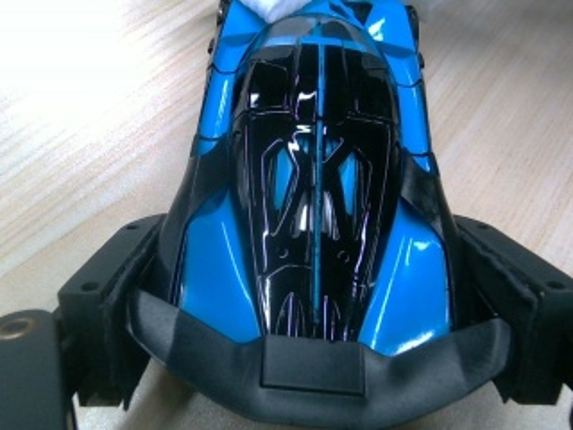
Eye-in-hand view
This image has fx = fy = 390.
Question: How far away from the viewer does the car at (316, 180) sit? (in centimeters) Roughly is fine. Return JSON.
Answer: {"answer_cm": 7}

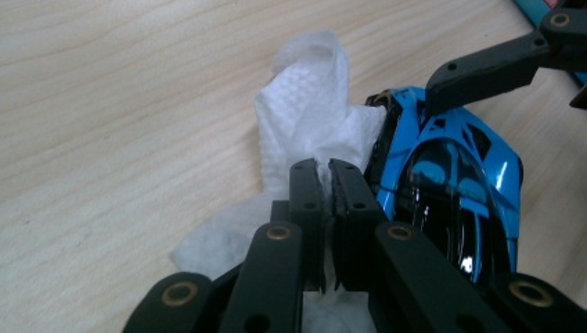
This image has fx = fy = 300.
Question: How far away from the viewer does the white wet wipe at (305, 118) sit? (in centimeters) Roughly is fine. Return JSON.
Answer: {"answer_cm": 10}

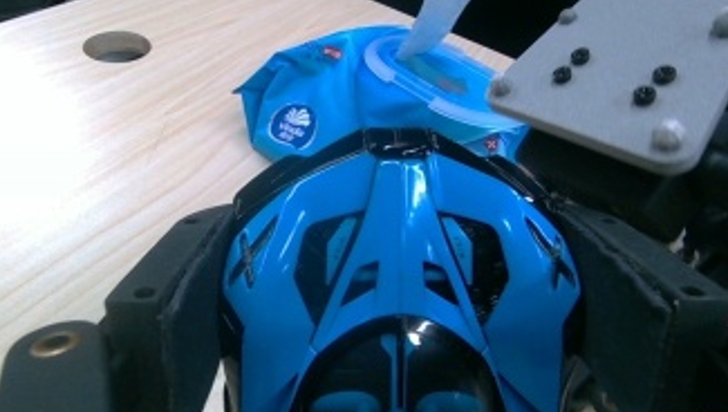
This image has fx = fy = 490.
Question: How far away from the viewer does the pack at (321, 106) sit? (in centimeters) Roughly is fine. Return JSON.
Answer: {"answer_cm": 28}

